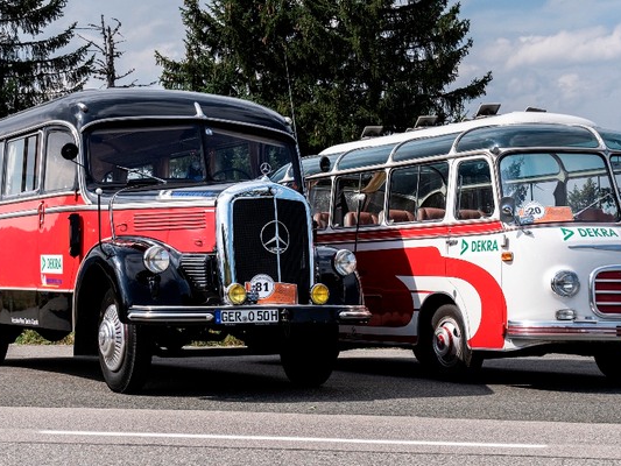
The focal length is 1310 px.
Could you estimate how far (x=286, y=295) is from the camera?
11537 mm

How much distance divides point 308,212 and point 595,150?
11.1ft

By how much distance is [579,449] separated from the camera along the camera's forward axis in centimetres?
813

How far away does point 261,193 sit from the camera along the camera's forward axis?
11.5 metres

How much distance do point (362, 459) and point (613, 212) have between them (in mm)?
6344

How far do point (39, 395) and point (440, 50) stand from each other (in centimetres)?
2920

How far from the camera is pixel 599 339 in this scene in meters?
12.4

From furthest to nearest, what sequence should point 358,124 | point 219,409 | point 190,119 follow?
point 358,124 → point 190,119 → point 219,409

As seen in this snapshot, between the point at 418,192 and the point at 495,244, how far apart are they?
1.70m

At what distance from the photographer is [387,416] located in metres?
9.99

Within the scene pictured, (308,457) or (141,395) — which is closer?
(308,457)

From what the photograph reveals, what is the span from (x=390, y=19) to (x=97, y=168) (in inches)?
1102

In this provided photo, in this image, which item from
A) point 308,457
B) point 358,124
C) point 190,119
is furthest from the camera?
point 358,124

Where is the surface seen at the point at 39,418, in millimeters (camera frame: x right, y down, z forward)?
(-1974, 1351, 9486)

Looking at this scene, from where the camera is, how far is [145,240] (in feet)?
38.0

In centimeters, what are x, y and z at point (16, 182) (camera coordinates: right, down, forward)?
(-317, -55, 1410)

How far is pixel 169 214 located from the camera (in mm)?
11704

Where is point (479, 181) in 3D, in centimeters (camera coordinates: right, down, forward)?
(172, -53, 1337)

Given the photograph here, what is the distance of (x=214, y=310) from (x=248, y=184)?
128 cm

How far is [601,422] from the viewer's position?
977 cm

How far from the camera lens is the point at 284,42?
135 ft

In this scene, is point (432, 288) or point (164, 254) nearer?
point (164, 254)

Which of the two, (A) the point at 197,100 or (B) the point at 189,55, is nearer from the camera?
(A) the point at 197,100
